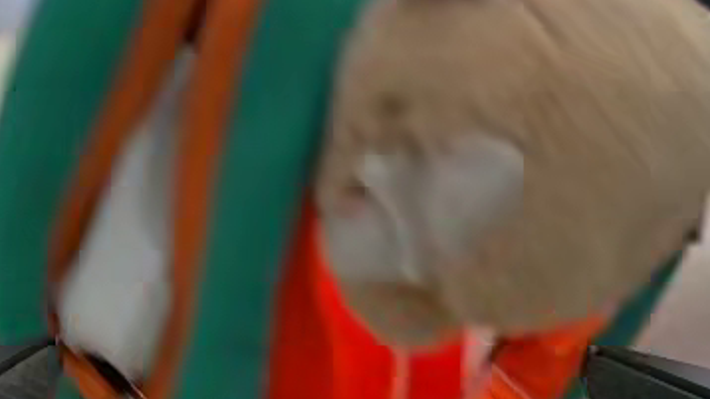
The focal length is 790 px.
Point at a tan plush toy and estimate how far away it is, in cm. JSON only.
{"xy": [528, 153], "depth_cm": 11.9}
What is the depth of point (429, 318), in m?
0.142
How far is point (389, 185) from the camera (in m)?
0.127
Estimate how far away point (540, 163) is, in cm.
11.9
